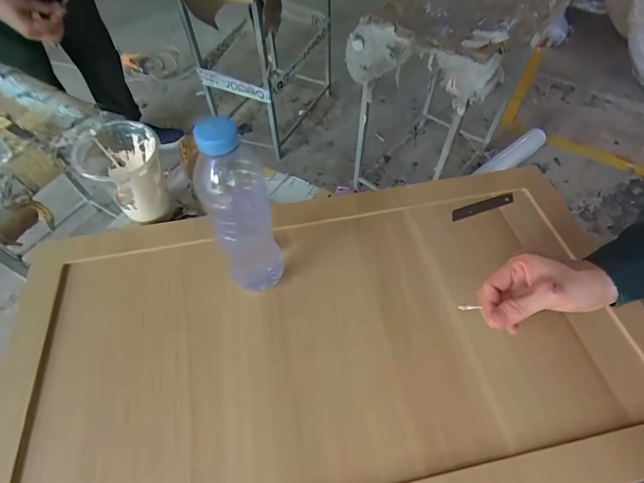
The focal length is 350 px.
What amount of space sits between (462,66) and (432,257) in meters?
0.516

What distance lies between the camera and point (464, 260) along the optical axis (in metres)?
0.480

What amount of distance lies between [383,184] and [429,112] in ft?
1.329

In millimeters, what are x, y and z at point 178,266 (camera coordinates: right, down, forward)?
(-180, 32, 445)

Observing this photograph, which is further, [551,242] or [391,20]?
[391,20]

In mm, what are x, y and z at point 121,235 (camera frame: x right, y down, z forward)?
(-254, -8, 451)

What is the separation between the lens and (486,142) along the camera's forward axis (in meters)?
1.320

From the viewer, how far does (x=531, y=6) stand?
2.687 feet

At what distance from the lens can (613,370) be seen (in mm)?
370

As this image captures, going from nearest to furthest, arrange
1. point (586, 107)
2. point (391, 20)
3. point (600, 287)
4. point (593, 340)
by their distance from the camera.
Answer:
point (600, 287) → point (593, 340) → point (391, 20) → point (586, 107)

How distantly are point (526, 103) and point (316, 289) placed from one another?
5.143ft

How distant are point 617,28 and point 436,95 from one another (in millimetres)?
1009

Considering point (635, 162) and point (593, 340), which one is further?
point (635, 162)

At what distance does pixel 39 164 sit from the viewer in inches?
23.27

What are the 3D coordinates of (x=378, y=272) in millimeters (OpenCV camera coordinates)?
(74, 41, 462)

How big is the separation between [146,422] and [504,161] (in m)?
1.363

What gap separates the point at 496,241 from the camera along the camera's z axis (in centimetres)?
49.0

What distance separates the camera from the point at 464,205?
19.47 inches

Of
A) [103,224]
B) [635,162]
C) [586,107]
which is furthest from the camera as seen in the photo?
[586,107]

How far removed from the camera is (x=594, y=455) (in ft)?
1.048

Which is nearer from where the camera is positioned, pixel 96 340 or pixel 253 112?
pixel 96 340

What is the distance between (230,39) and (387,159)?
2.339ft

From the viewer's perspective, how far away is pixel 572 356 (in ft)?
1.284
